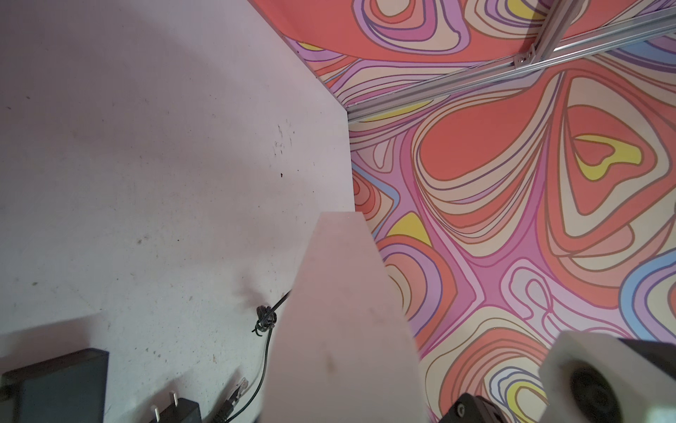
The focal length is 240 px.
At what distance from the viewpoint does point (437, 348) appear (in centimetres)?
58.1

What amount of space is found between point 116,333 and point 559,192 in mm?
720

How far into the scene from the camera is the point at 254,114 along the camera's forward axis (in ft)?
1.04

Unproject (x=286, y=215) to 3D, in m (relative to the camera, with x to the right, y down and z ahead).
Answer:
(-0.082, 0.012, 0.356)

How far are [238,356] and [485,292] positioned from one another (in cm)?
53.6

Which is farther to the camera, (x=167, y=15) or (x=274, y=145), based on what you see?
(x=274, y=145)

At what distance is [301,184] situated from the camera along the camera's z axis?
0.40 meters

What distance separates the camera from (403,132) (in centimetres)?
65.7

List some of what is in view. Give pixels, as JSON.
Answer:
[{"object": "blurred pale slab", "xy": [348, 330]}]

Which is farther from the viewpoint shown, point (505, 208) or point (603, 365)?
point (505, 208)

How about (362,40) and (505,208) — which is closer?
(362,40)

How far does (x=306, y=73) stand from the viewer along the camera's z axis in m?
0.46

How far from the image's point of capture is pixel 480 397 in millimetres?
145

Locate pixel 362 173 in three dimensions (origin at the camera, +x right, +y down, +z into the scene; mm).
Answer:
(64, -94, 699)

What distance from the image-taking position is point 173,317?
0.650 feet

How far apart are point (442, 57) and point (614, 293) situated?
1.865 feet

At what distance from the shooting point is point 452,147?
60.2cm

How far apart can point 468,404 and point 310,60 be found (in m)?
0.56
